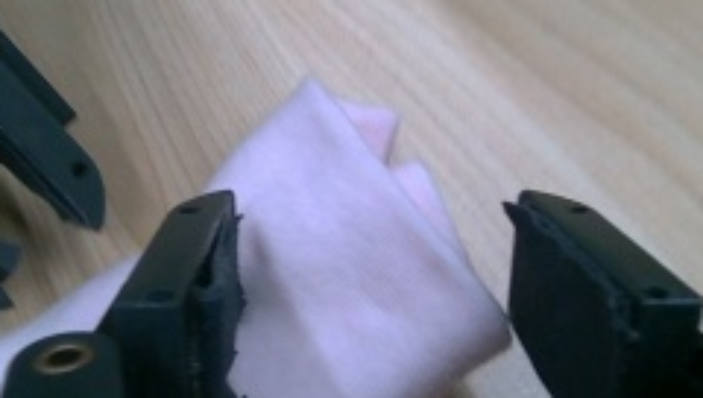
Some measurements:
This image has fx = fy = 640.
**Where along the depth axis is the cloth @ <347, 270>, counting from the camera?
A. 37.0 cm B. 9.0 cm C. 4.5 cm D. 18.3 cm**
B.

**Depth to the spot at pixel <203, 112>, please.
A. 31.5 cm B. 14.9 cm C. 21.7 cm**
B.

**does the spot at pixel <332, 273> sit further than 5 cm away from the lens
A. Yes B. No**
A.

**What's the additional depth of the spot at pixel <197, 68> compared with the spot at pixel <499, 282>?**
2.2 cm

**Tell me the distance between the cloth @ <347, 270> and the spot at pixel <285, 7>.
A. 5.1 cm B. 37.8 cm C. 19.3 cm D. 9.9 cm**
D.

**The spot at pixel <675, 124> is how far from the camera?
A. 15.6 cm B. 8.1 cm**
A.

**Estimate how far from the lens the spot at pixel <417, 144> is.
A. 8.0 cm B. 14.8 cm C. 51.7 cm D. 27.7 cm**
B.

